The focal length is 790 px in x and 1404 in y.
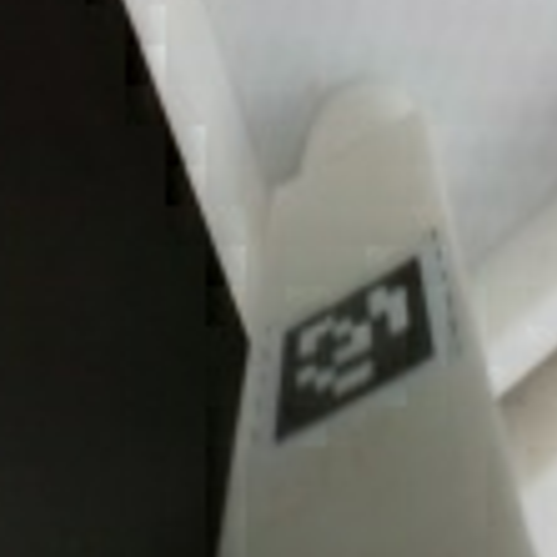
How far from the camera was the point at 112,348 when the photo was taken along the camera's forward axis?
0.193 m

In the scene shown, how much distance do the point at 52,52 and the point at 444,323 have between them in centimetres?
12.1

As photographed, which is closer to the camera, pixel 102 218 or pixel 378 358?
pixel 378 358

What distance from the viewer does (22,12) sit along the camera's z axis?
0.179 m

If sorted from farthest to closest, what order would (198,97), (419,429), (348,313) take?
1. (198,97)
2. (348,313)
3. (419,429)

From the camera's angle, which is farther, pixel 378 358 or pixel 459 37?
pixel 459 37

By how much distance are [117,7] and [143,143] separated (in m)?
0.018

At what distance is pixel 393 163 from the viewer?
0.121 m

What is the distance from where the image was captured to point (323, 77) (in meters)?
0.174

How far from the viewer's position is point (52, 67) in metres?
0.181

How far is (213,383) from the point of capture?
7.57 inches

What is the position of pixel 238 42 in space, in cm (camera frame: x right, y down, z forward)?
(-0.9, -2.9, 17.5)

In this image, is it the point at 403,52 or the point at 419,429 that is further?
the point at 403,52

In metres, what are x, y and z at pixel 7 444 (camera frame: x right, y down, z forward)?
(-0.066, 0.023, 0.200)

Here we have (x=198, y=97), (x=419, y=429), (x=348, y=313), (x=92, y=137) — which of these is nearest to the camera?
(x=419, y=429)

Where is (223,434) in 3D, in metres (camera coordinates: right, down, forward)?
(-0.013, 0.021, 0.195)

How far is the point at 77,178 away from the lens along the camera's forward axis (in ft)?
0.608

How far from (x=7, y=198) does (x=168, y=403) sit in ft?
0.149

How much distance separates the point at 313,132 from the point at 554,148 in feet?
0.175

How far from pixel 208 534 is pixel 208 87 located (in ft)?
0.225

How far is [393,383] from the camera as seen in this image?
82 mm

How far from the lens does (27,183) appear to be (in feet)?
0.613
